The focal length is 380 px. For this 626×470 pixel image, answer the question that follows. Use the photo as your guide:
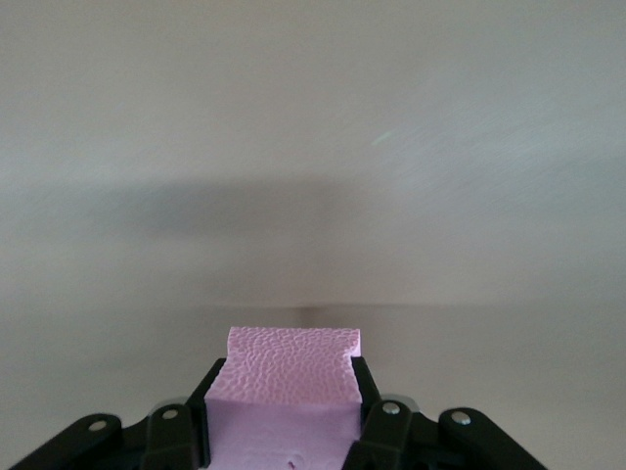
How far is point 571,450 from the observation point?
0.717 feet

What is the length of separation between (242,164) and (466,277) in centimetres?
13.9

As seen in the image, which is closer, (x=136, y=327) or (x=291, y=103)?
(x=291, y=103)

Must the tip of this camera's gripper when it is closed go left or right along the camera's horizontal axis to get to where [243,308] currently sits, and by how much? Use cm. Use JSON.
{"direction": "left", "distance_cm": 3.1}

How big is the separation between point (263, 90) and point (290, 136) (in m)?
0.028

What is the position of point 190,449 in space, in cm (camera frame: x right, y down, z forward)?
(-3.0, 5.1, 9.0)

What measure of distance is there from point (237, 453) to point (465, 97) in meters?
0.192

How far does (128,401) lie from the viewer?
0.770 ft

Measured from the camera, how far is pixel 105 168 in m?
0.215

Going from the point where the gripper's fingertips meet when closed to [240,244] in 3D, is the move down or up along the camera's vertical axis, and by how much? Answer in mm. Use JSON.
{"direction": "up", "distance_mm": 55}

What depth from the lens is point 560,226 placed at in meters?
0.202

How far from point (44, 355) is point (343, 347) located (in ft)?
0.656

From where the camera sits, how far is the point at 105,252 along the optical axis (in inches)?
8.74

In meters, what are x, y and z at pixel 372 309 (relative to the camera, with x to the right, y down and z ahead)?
(0.032, 0.042, 0.215)

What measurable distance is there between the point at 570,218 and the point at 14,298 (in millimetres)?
327

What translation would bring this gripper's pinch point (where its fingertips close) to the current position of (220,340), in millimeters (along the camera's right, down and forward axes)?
(-46, 2, 61)

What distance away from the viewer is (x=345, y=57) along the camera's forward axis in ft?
0.648

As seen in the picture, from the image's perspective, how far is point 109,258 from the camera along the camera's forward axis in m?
0.222

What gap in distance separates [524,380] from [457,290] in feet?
0.218

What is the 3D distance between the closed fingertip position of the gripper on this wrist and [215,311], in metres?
0.077

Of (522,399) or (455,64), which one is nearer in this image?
(455,64)

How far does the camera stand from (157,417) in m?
0.112

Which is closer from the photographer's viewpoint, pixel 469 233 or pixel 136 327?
pixel 469 233

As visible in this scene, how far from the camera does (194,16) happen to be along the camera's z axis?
20.1cm

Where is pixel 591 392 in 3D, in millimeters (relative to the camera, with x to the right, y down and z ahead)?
(157, 88, 213)

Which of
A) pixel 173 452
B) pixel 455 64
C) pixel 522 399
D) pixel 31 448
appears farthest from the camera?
pixel 31 448

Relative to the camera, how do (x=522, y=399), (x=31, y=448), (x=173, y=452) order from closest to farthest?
1. (x=173, y=452)
2. (x=522, y=399)
3. (x=31, y=448)
